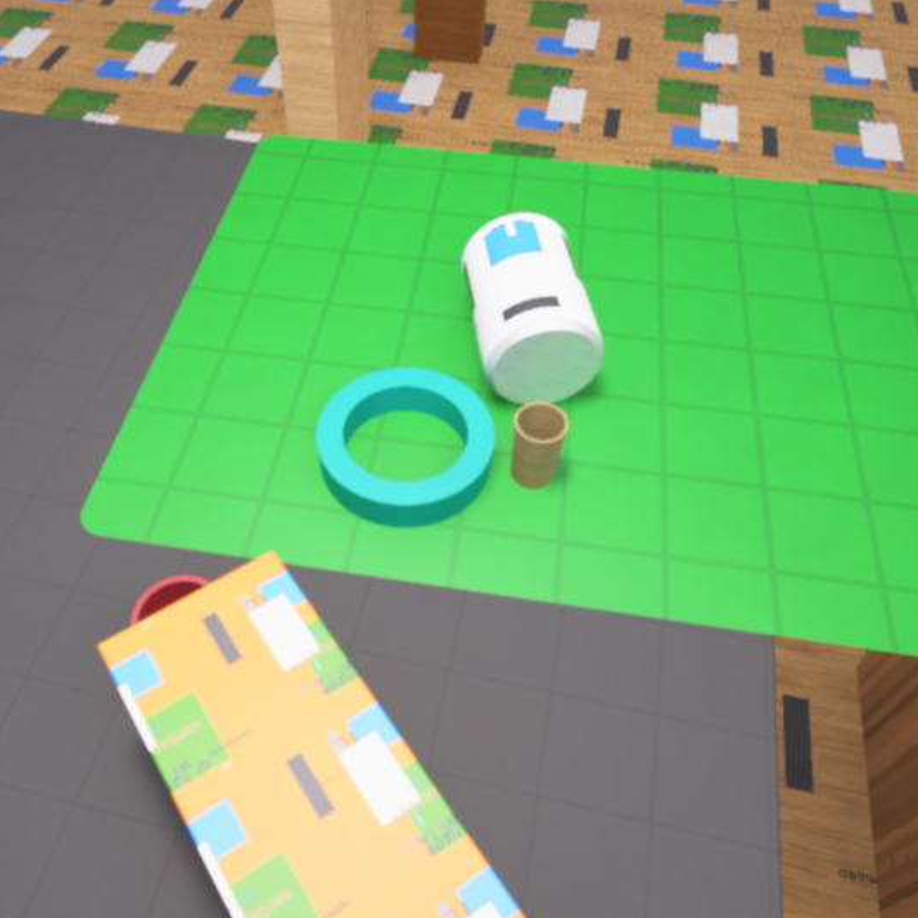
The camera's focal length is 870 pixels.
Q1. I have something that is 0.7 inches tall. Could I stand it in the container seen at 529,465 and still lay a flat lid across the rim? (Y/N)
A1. Y

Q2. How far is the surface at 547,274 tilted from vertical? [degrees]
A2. 81

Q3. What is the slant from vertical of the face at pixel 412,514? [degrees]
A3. 0

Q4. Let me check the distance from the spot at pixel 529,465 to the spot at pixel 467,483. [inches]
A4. 1.5

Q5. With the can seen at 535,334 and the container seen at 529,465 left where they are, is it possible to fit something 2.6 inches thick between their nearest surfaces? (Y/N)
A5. N

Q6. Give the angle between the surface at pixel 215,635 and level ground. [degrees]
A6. 0

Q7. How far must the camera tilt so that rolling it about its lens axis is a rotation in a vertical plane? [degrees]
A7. 52

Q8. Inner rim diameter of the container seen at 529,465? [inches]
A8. 1.1

